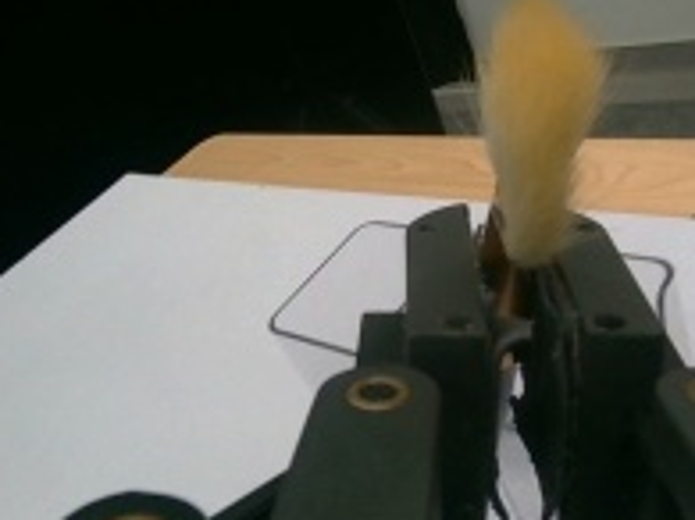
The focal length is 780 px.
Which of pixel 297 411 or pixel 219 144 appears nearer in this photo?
pixel 297 411

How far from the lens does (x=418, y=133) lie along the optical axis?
5.399ft

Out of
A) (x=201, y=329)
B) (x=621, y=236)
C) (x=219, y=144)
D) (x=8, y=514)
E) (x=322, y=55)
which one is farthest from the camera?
(x=322, y=55)

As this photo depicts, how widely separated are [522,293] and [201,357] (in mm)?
389

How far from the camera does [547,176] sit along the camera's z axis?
84mm

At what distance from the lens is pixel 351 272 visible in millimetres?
296

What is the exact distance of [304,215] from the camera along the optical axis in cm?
55.0

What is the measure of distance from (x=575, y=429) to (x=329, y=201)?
0.48m

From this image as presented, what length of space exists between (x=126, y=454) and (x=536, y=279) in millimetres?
373

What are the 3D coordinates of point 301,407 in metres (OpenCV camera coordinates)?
(-0.022, 0.074, 0.394)

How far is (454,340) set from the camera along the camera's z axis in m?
0.08

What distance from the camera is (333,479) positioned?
61 millimetres

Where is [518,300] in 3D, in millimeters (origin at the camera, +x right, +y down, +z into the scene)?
(21, 5, 94)

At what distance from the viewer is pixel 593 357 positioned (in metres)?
0.08

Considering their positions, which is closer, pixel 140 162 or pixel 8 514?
pixel 8 514

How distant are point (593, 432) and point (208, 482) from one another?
329mm

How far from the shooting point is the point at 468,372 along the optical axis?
8.0 cm
